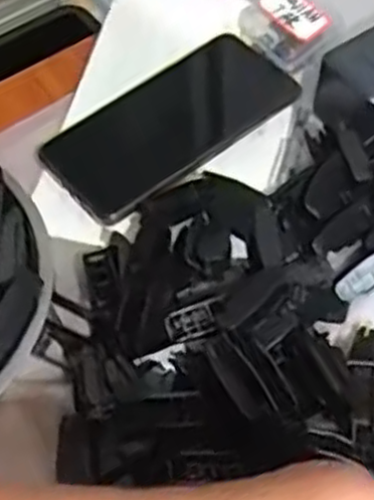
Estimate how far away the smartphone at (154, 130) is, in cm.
51.0
